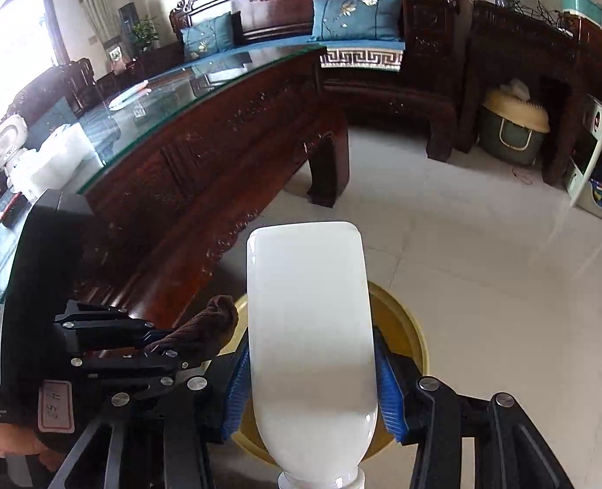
Q1. Is it the spot at (x=476, y=421) or the spot at (x=366, y=411) that's farther from the camera?
A1. spot at (x=366, y=411)

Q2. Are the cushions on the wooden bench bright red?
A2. No, they're blue.

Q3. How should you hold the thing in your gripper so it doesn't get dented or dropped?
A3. Firmly but gently, without squeezing hard.

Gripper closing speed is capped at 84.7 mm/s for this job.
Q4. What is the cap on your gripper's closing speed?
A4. 84.7 mm/s

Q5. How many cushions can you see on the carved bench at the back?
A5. There are two cushions on the bench at the back.

